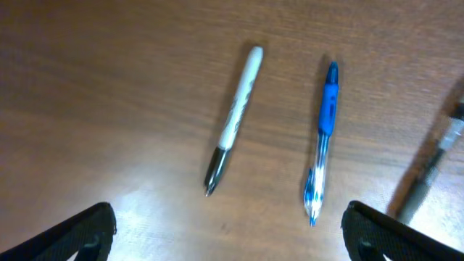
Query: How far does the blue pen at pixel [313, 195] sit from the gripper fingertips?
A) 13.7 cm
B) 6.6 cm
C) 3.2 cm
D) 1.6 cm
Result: A)
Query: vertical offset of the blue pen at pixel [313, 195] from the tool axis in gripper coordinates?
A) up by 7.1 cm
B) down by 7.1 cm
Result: B)
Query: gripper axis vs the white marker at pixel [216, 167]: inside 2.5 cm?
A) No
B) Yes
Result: A)
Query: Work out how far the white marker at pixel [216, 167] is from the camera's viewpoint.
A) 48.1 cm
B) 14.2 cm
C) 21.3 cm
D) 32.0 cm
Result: C)
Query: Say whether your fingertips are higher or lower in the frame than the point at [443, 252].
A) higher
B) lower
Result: A)
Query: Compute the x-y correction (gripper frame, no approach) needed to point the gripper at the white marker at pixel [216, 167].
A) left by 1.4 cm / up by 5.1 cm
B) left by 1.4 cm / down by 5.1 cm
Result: B)
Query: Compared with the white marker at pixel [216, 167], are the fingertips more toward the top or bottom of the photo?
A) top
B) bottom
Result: B)
